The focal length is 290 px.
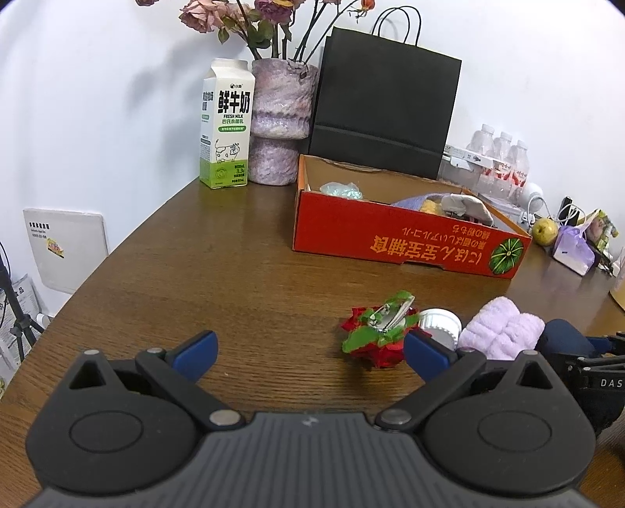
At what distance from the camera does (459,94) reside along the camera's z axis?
53.0cm

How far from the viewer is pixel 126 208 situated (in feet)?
2.17

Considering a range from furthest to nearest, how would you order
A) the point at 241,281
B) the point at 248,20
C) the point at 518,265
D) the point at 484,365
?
the point at 248,20
the point at 518,265
the point at 241,281
the point at 484,365

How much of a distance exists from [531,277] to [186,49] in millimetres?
813

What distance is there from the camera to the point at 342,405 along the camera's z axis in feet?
0.54

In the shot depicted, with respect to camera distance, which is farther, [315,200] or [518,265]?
[518,265]

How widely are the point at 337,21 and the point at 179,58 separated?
1.166 ft

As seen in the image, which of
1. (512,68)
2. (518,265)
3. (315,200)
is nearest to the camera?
(315,200)

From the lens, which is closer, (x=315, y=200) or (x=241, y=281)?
(x=241, y=281)

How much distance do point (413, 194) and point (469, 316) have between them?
12.13 inches

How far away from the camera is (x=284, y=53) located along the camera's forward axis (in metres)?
0.40

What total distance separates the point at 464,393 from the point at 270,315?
0.17 m

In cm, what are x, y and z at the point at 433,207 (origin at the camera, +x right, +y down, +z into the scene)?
(17.2, -7.4, 37.6)

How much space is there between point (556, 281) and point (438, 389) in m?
0.51

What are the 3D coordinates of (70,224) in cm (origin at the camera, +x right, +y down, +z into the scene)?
(-73.7, -11.0, 66.6)

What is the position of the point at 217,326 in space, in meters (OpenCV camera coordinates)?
(-0.070, 0.050, 0.209)

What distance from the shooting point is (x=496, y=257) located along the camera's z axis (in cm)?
33.0

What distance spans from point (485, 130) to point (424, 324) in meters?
0.59

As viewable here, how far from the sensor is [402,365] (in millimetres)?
199

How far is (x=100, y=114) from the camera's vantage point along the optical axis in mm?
529

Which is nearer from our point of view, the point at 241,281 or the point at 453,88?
the point at 241,281

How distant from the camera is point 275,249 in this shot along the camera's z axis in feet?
1.06

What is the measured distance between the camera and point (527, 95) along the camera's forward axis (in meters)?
0.50
